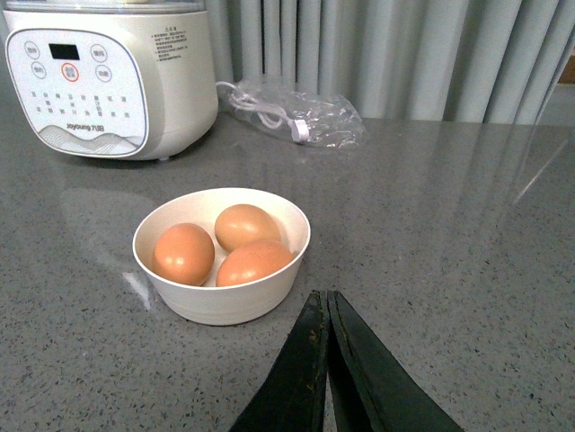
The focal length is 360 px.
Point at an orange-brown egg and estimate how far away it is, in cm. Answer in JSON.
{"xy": [243, 224], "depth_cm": 26.5}
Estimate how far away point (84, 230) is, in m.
0.330
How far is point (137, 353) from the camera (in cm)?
21.8
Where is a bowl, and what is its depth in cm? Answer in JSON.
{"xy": [212, 305], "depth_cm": 21.1}
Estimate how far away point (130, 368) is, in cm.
20.9
